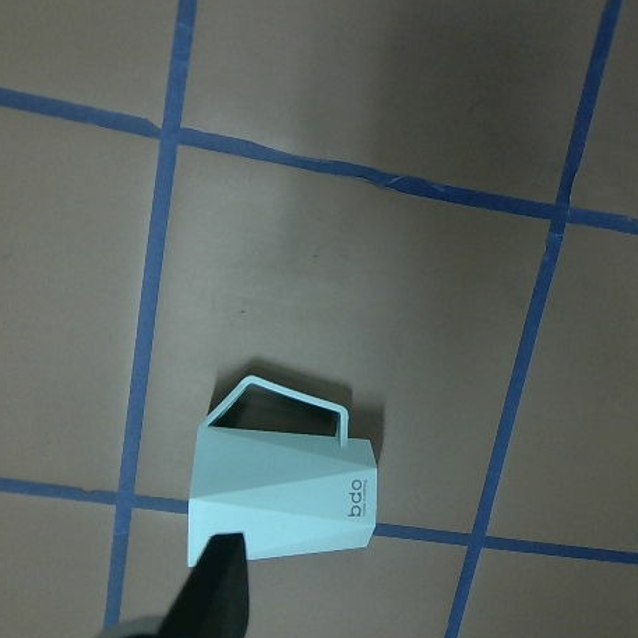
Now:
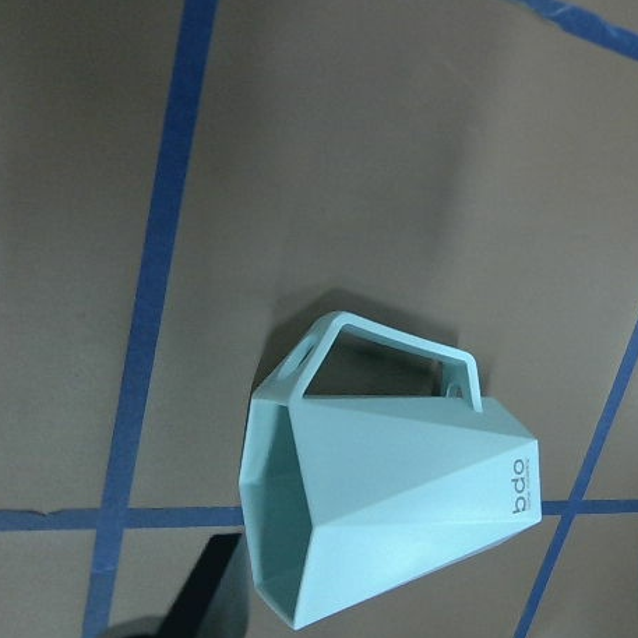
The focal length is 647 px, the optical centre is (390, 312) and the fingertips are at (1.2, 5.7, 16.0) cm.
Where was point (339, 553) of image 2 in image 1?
[211, 519]
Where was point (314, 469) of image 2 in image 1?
[200, 467]
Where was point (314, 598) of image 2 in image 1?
[197, 548]
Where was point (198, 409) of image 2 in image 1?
[171, 433]
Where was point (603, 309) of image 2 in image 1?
[474, 379]
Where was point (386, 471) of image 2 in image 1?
[249, 474]
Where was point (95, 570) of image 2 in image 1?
[115, 533]
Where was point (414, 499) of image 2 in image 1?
[265, 493]
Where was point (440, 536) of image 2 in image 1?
[287, 523]
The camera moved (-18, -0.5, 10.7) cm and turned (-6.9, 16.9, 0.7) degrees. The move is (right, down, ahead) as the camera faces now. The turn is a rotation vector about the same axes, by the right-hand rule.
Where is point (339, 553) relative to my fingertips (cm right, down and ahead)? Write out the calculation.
Match in image 1: (211, 519)
Lens distortion: small
With the camera's turn undone = (211, 519) rotated by (6.9, -16.9, -0.7) degrees = (-7, 461)
Parallax in x = -7 − 339 = -346 px
Pixels from centre = -7 − 390 = -397 px
Depth = (focal length × move right − pixels from centre × move ahead) ÷ parallax = (647 × (-18) − (-397) × 10.7) ÷ (-346) = (-11646 − (-4247.9)) ÷ (-346) = -7398.1 ÷ (-346) = 21.4 cm
Right of the camera = (x − centre x) × depth ÷ focal length = (339 − 390) × 21.4 ÷ 647 = -1.7 cm
Down from the camera = (y − centre y) × depth ÷ focal length = (553 − 312) × 21.4 ÷ 647 = 8.0 cm
From the fingertips = (right, down, depth) − fingertips = (-1.7, 8.0, 21.4) − (1.2, 5.7, 16.0) = (-2.9, 2.3, 5.4) cm
Between the fingers? no
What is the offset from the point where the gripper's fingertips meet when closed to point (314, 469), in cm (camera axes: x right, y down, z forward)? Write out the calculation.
Match in image 1: (200, 467)
Lens distortion: small
With the camera's turn undone = (200, 467) rotated by (6.9, -16.9, -0.7) degrees = (-25, 406)
Parallax in x = -25 − 314 = -339 px
Pixels from centre = -25 − 390 = -415 px
Depth = (focal length × move right − pixels from centre × move ahead) ÷ parallax = (647 × (-18) − (-415) × 10.7) ÷ (-339) = (-11646 − (-4440.5)) ÷ (-339) = -7205.5 ÷ (-339) = 21.3 cm
Right of the camera = (x − centre x) × depth ÷ focal length = (314 − 390) × 21.3 ÷ 647 = -2.5 cm
Down from the camera = (y − centre y) × depth ÷ focal length = (469 − 312) × 21.3 ÷ 647 = 5.2 cm
From the fingertips = (right, down, depth) − fingertips = (-2.5, 5.2, 21.3) − (1.2, 5.7, 16.0) = (-3.7, -0.5, 5.3) cm
Between the fingers? no
